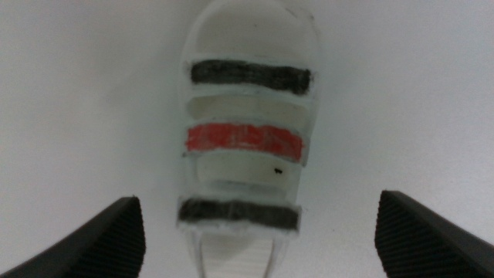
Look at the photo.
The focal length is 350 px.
For the jaws to reach the shoe at (247, 139), they need to travel 0.007 m left, 0.031 m up and 0.007 m forward.
